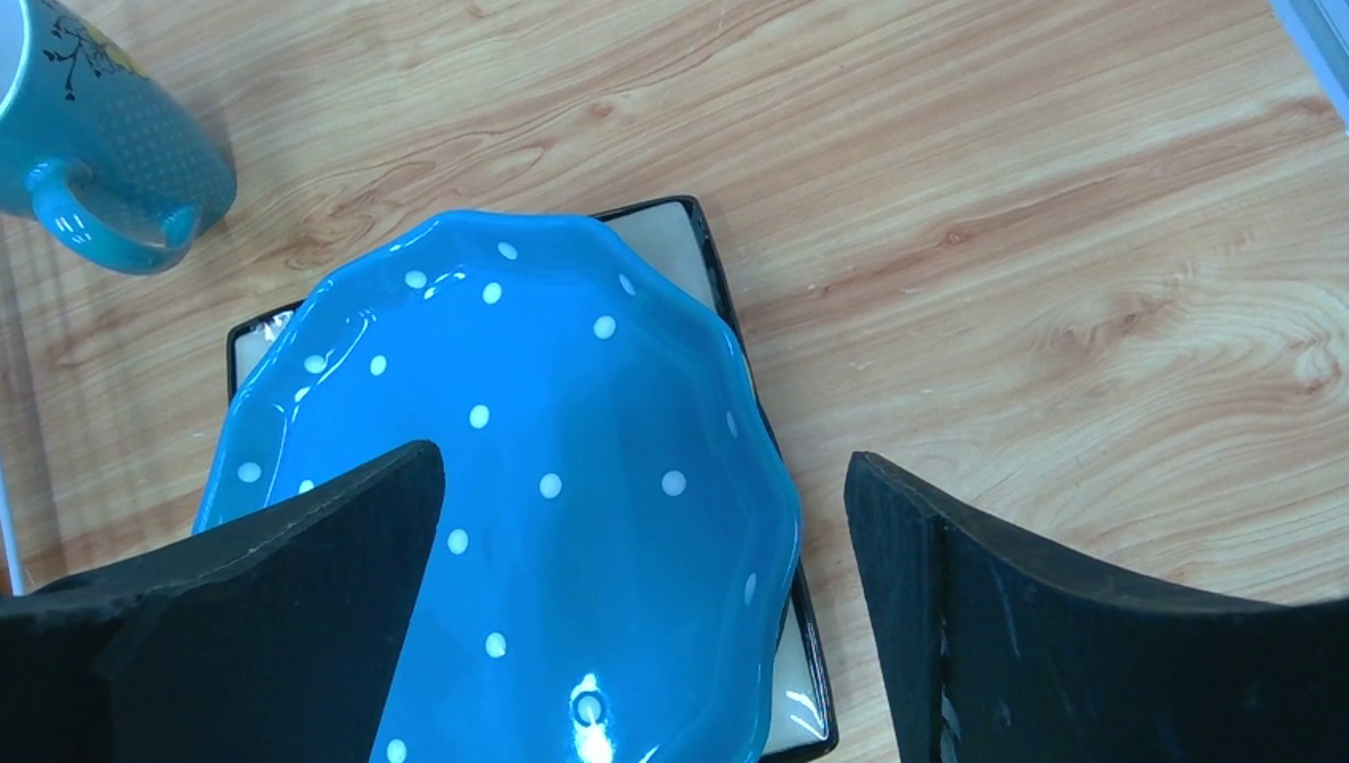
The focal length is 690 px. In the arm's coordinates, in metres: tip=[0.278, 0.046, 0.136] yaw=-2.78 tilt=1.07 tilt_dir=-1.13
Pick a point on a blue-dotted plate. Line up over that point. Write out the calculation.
Blue-dotted plate: pixel (498, 340)
Going straight down, the gripper lands at: (666, 468)
Offset right in the picture ~ -0.054 m
Offset up in the picture ~ 0.040 m
Picture right, in the arm's axes = (cos(yaw), sin(yaw)) = (cos(-2.78), sin(-2.78)) = (-0.935, -0.354)
Picture up, in the arm's axes = (-sin(yaw), cos(yaw)) = (0.354, -0.935)
Move = offset right * picture right + offset up * picture up = -0.054 * (-0.935, -0.354) + 0.040 * (0.354, -0.935) = (0.065, -0.018) m
Target = tip + move = (0.278, 0.046) + (0.065, -0.018) = (0.343, 0.028) m
Length of the move = sqrt(0.065**2 + (-0.018)**2) = 0.067 m
Lined up before the move (within 0.02 m)? 0.067 >= 0.02, so no
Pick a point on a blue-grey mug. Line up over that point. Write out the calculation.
Blue-grey mug: pixel (115, 167)
Going straight down, the gripper lands at: (666, 468)
Offset right in the picture ~ -0.214 m
Offset up in the picture ~ 0.117 m
Picture right, in the arm's axes = (cos(yaw), sin(yaw)) = (cos(-2.78), sin(-2.78)) = (-0.935, -0.354)
Picture up, in the arm's axes = (-sin(yaw), cos(yaw)) = (0.354, -0.935)
Move = offset right * picture right + offset up * picture up = -0.214 * (-0.935, -0.354) + 0.117 * (0.354, -0.935) = (0.242, -0.034) m
Target = tip + move = (0.278, 0.046) + (0.242, -0.034) = (0.520, 0.012) m
Length of the move = sqrt(0.242**2 + (-0.034)**2) = 0.244 m
Lined up before the move (within 0.02 m)? 0.244 >= 0.02, so no
